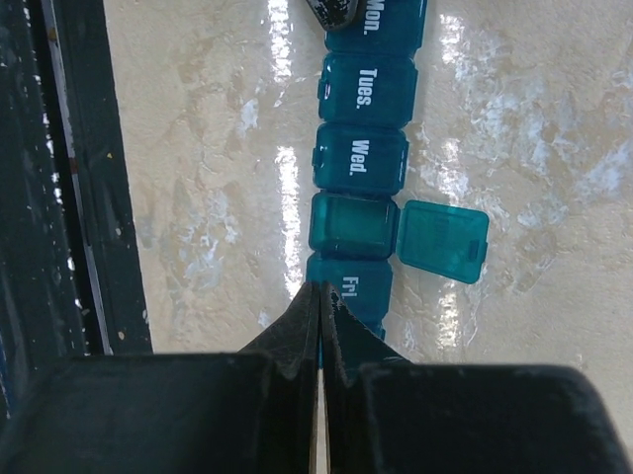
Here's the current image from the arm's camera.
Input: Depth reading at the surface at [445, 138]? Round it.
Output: 18 cm
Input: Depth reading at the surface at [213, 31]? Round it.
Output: 19 cm
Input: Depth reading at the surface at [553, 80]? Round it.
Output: 17 cm
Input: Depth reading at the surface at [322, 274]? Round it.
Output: 17 cm
